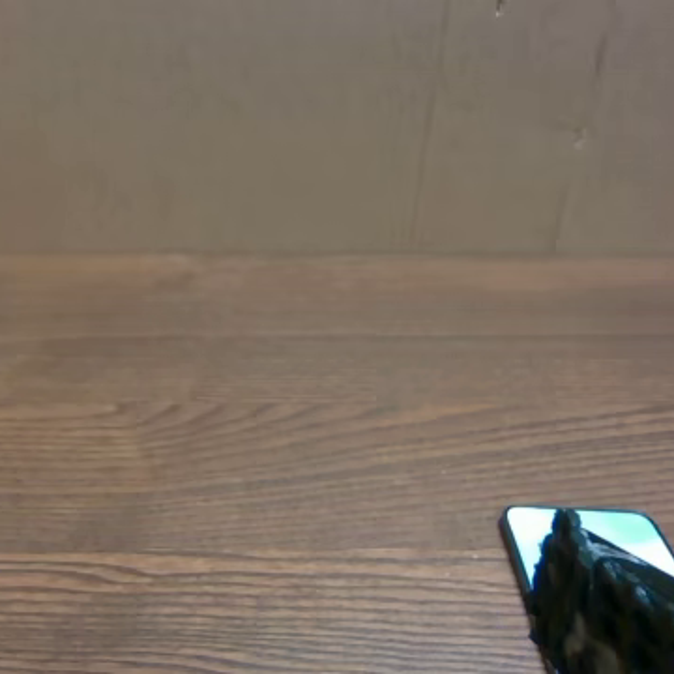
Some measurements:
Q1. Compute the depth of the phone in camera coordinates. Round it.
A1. 30 centimetres

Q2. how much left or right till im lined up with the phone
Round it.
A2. right by 18 centimetres

